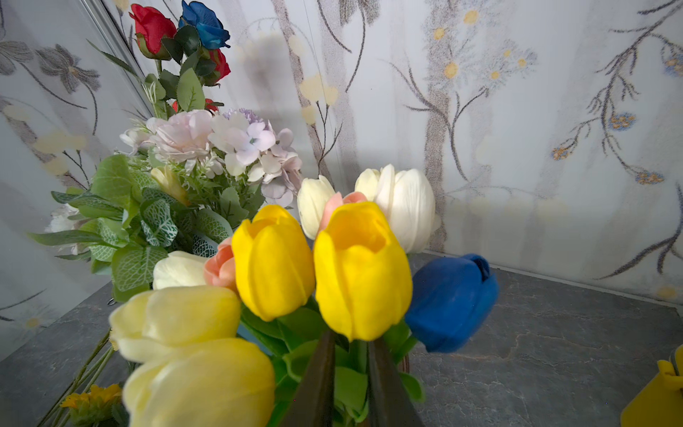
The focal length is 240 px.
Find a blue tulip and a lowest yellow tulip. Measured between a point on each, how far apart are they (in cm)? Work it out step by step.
Blue tulip: pixel (454, 283), depth ≈ 9.8 cm
Lowest yellow tulip: pixel (274, 257), depth ≈ 9.3 cm
Difference in the image plane ≈ 7.2 cm
Depth difference = 9.8 - 9.3 = 0.5 cm
Straight-line distance = sqrt(difference in the image plane^2 + depth difference^2) = sqrt(7.2^2 + 0.5^2) = 7.2 cm
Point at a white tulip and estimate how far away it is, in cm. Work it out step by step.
Position in the image: (404, 198)
Edges: (386, 166), (429, 237)
Size in pixels = sqrt((429 - 386)^2 + (237 - 166)^2) = 83 px
Actual size ≈ 4.3 cm
Distance = focal length * actual size / size in pixels = 240 * 4.3 / 83 = 12.4 cm
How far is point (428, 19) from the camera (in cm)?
33.5
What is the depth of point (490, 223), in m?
0.446
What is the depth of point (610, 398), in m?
0.288
